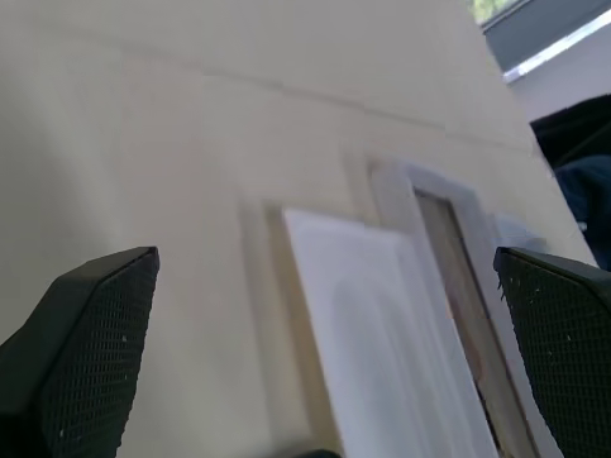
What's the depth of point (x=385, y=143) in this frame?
0.266 metres.
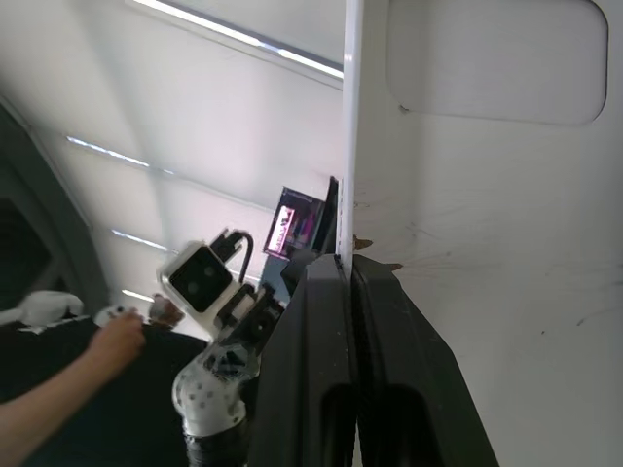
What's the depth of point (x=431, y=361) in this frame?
0.065 metres.
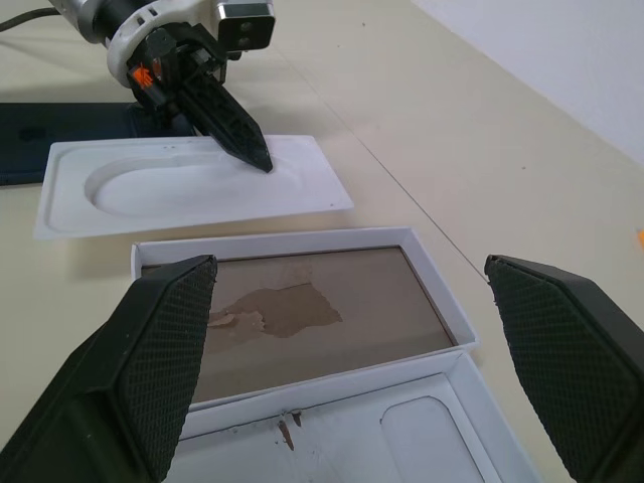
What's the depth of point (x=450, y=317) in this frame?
0.237 metres.
